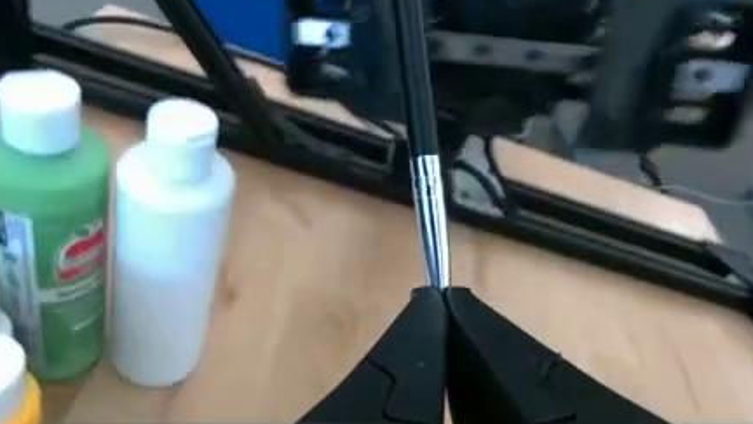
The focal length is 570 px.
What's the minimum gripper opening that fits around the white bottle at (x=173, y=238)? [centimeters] 4.8 cm
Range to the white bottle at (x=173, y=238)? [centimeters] 23.9 cm or so.
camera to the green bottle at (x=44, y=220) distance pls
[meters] Roughly 0.223 m.
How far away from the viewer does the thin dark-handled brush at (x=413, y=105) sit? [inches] Around 4.6 in.
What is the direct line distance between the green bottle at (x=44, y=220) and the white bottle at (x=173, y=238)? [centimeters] Roughly 4.9 cm in a straight line.
